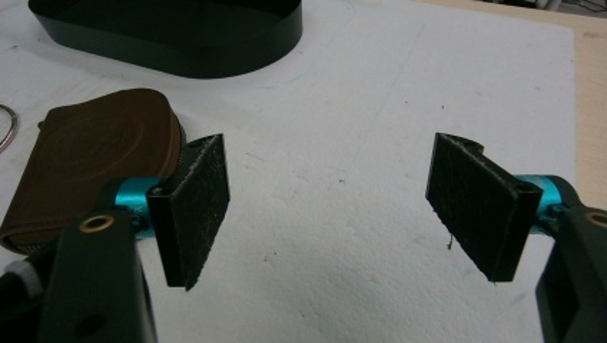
<question>How far from the camera would you say the spot at (567,115) is?</question>
<answer>The depth is 20.8 cm.</answer>
<question>What's the straight distance from the spot at (125,116) over to the spot at (277,325)?</question>
<answer>Estimated: 15.2 cm.</answer>
<question>By how much does the camera's distance to the spot at (125,116) exceed its distance to the spot at (100,213)?</question>
<answer>By about 11.9 cm.</answer>
<question>How far into the scene is the spot at (277,325), counting from the camera?</question>
<answer>About 13.6 cm from the camera.</answer>
<question>In terms of depth, which comes first from the camera: the spot at (401,197) or the spot at (334,285)?</question>
<answer>I'd say the spot at (334,285).</answer>
<question>Range to the spot at (556,90)?</question>
<answer>22.4 cm.</answer>
